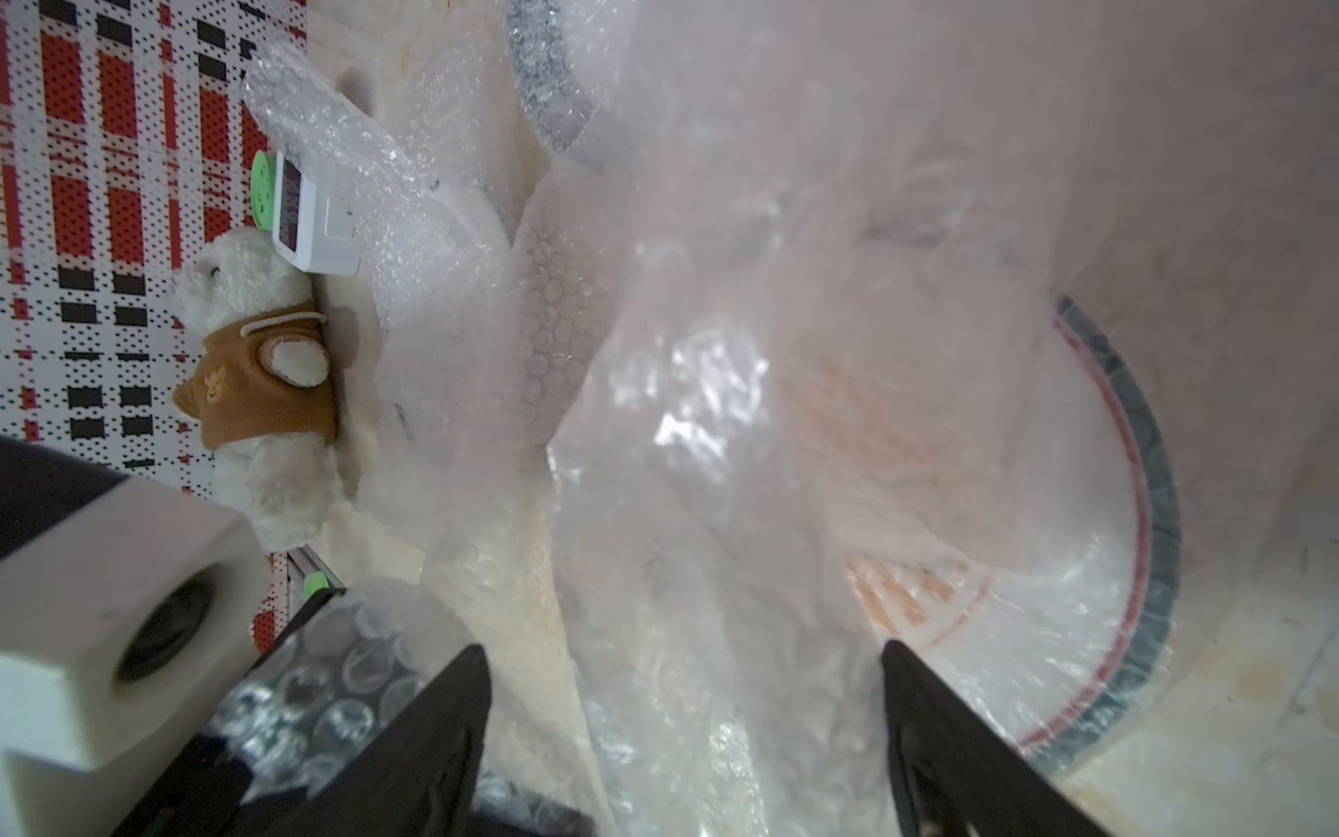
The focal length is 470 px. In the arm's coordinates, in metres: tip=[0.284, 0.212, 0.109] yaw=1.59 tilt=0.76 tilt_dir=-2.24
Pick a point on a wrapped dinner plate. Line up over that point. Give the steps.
Wrapped dinner plate: pixel (1161, 506)
Going straight down, the gripper lands at: (832, 558)
Error right in the picture ≈ 0.087 m
Error up in the picture ≈ 0.027 m
Picture right, in the arm's axes = (cos(yaw), sin(yaw)) = (cos(1.59), sin(1.59)) = (-0.019, 1.000)
Picture up, in the arm's axes = (-sin(yaw), cos(yaw)) = (-1.000, -0.019)
Move = error right × picture right + error up × picture up = 0.087 × (-0.019, 1.000) + 0.027 × (-1.000, -0.019) = (-0.029, 0.086) m
New position = tip + move = (0.284, 0.212) + (-0.029, 0.086) = (0.255, 0.298) m
Distance to move = √((-0.029)² + 0.086²) = 0.091 m
Lined up to begin with (within 0.02 m)? 0.091 ≥ 0.02, so no
